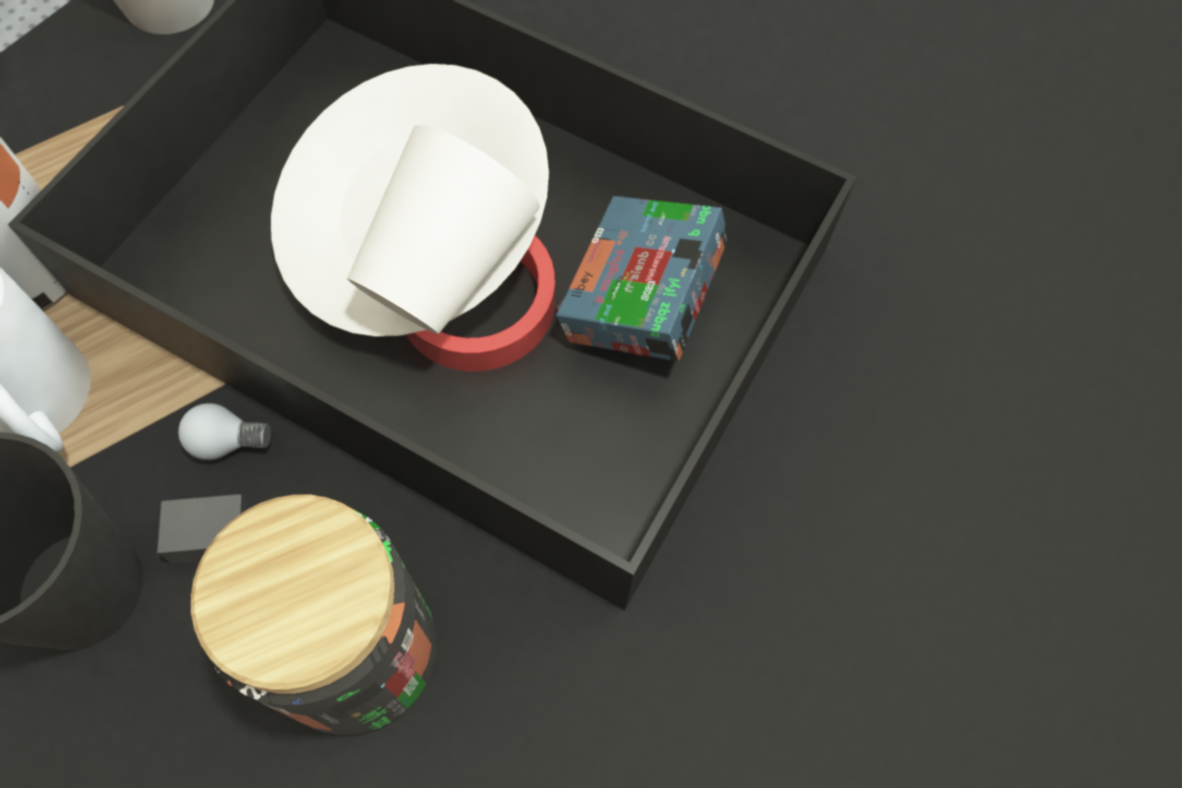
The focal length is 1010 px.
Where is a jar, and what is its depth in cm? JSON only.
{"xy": [314, 614], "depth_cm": 39.4}
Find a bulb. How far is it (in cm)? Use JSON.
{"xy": [219, 432], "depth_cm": 54.2}
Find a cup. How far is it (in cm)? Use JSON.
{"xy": [440, 228], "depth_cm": 49.4}
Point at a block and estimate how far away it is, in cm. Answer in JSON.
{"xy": [195, 524], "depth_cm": 52.7}
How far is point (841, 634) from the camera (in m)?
0.53
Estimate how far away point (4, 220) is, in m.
0.53
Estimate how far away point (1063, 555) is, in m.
0.55
